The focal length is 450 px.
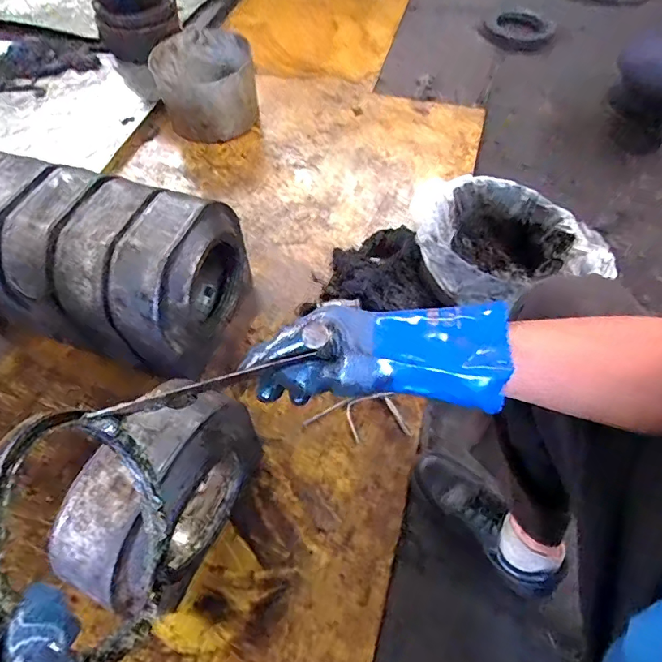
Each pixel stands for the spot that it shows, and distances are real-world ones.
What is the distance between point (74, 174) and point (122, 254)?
0.23 meters

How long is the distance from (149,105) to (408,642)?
1.49 metres

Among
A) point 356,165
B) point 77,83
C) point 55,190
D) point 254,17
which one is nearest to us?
point 55,190

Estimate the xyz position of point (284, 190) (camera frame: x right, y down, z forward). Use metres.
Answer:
(-0.130, -0.394, 1.267)

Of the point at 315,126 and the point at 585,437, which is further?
the point at 315,126

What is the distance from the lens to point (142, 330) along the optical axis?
29.53 inches

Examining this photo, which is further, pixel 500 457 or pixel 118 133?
pixel 118 133

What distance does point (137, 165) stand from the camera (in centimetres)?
128.8

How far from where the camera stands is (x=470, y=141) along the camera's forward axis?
4.743 ft

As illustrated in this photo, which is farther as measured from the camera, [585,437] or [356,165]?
[356,165]

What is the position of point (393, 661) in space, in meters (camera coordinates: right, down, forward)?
(0.093, 0.491, 0.672)

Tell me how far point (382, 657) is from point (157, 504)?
1.492ft

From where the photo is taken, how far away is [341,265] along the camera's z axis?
1064 mm

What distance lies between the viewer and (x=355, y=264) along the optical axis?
3.413 ft

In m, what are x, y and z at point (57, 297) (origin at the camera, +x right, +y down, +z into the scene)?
(-0.458, -0.056, 0.758)

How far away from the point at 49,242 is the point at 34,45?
127.3 centimetres

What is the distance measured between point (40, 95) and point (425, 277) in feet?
4.47

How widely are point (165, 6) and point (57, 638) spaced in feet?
5.63

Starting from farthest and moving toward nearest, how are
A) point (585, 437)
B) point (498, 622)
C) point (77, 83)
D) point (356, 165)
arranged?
point (77, 83), point (356, 165), point (498, 622), point (585, 437)

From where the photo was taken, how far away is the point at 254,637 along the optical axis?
2.260 ft

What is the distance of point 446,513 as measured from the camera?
746mm

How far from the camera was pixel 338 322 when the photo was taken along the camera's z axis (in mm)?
381

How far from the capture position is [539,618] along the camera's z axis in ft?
2.22
